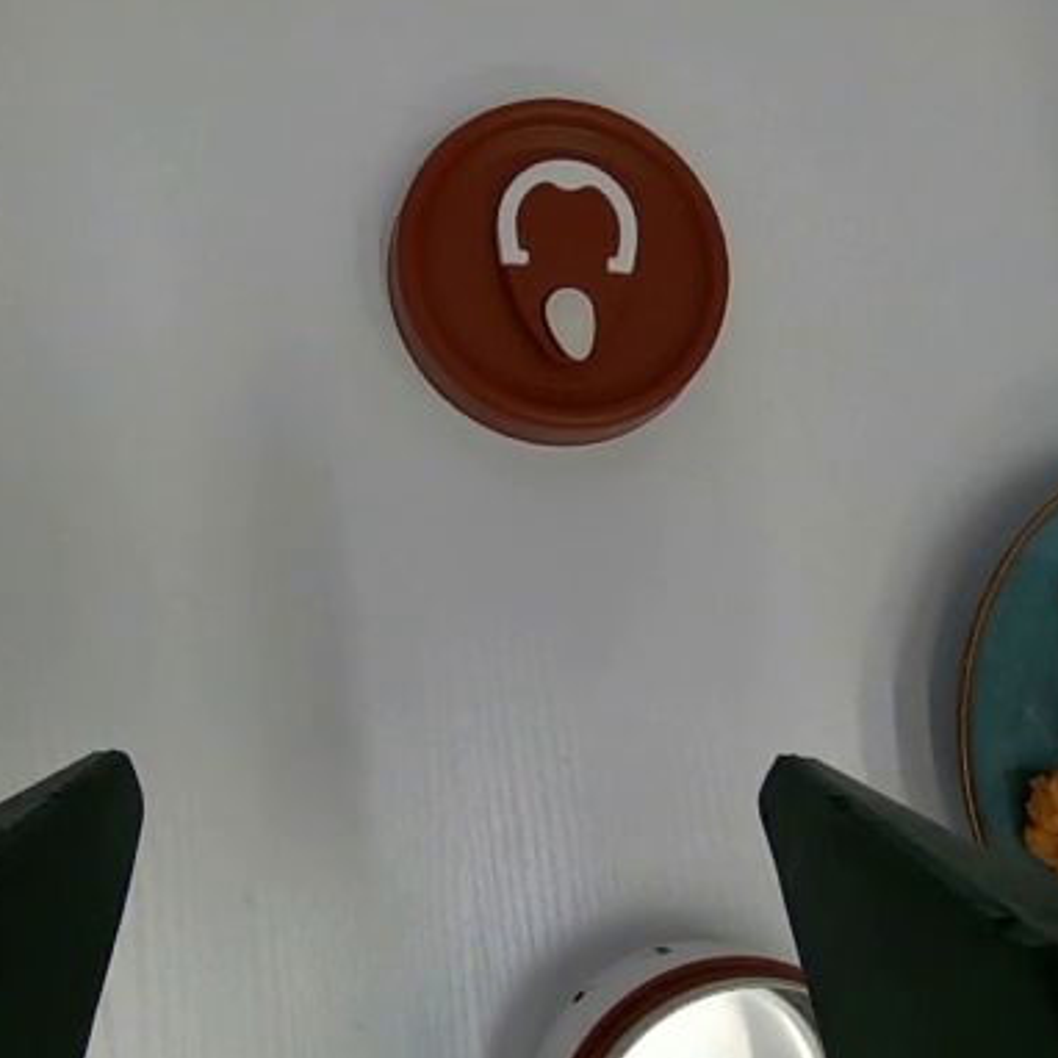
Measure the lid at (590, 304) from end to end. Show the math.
Physical size: about 11.1 cm
Edge pixels: (436, 150), (677, 391)
Size in pixels = sqrt((677 - 436)^2 + (391 - 150)^2) = 341 px
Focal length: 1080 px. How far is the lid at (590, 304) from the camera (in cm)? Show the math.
Depth = focal length * physical size / size in pixels = 1080 * 11.1 / 341 = 35.2 cm
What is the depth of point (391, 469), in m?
0.357
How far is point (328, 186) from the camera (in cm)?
36.0
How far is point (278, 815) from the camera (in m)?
0.341
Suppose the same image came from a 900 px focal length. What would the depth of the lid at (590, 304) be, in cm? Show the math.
Depth = focal length * physical size / size in pixels = 900 * 11.1 / 341 = 29.3 cm
